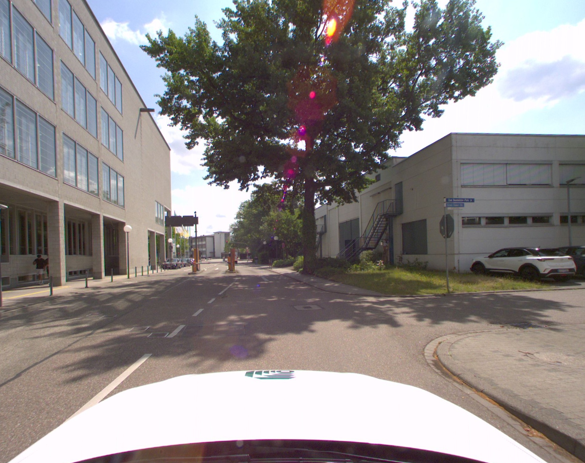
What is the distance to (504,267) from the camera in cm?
1498

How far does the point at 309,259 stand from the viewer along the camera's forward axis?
2093 centimetres

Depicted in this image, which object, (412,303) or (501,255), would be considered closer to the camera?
(412,303)

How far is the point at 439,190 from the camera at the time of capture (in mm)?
19217

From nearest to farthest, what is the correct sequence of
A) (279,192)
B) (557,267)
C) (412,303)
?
(412,303) → (557,267) → (279,192)

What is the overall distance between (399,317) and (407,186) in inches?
676

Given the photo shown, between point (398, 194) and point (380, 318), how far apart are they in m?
18.1

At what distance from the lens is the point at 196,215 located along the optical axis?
95.8 ft

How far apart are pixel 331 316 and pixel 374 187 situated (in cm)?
2209

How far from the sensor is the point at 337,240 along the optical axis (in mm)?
37042

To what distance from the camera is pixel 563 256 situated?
13.5 m

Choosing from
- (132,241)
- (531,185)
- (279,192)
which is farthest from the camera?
(132,241)

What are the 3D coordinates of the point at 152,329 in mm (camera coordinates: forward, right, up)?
(5941, -2937, -2015)

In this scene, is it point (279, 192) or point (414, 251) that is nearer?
point (414, 251)

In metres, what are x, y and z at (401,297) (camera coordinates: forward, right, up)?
(10.12, 3.52, -2.16)

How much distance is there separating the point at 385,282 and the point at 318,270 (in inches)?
248

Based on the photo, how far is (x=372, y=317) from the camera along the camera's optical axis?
279 inches

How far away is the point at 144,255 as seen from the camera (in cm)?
3180

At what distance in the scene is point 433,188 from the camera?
1977cm

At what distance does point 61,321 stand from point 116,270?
2685cm

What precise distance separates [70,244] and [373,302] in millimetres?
24004

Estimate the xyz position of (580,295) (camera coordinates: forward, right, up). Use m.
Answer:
(9.97, 8.72, -1.96)

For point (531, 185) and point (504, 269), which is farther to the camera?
point (531, 185)
